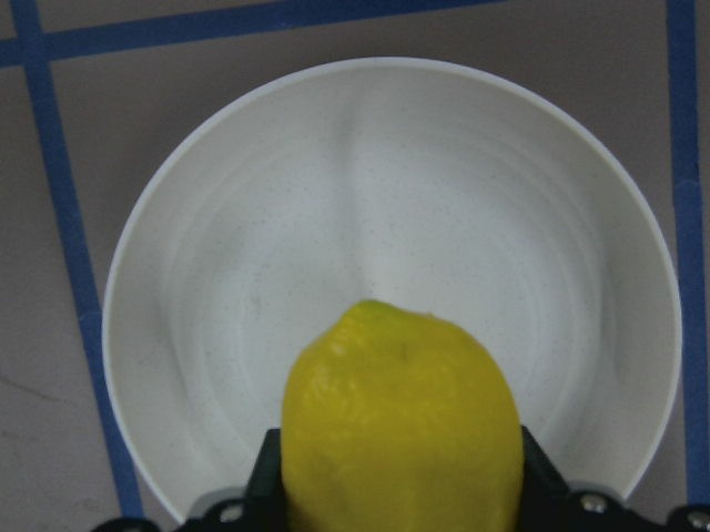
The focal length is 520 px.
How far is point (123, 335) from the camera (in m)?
0.181
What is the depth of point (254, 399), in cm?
20.4
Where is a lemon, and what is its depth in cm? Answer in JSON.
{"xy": [403, 438], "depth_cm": 11.3}
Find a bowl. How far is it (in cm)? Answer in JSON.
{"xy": [423, 185], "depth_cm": 18.9}
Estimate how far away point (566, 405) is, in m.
0.200
